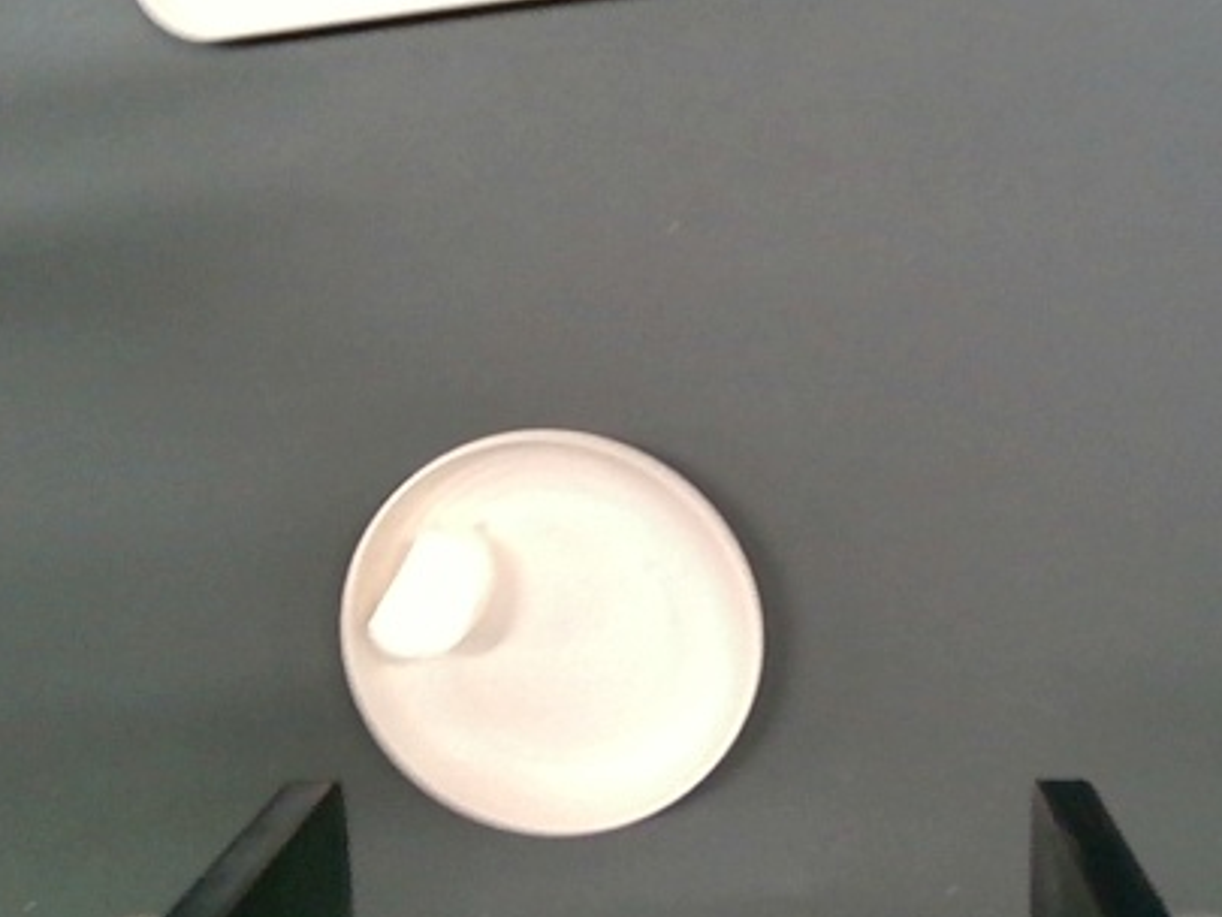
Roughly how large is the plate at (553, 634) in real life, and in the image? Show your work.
Real size ~ 20.4 cm
Edges: (342, 633), (761, 633)
Apparent size = 761 - 342 = 419 px
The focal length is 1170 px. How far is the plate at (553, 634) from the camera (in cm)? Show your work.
Distance = focal length * real size / apparent size = 1170 * 20.4 / 419 = 57.0 cm
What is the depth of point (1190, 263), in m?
0.53
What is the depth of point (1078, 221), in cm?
53.2
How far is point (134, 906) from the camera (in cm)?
60.4
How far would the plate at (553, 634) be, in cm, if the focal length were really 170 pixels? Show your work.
Distance = focal length * real size / apparent size = 170 * 20.4 / 419 = 8.3 cm
